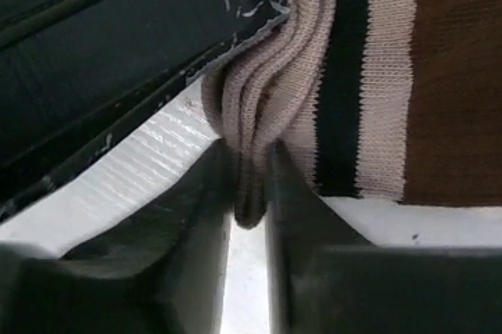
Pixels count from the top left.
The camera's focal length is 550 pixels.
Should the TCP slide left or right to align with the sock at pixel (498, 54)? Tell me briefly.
The sock? right.
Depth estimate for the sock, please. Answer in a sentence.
The sock sits about 0.129 m away.
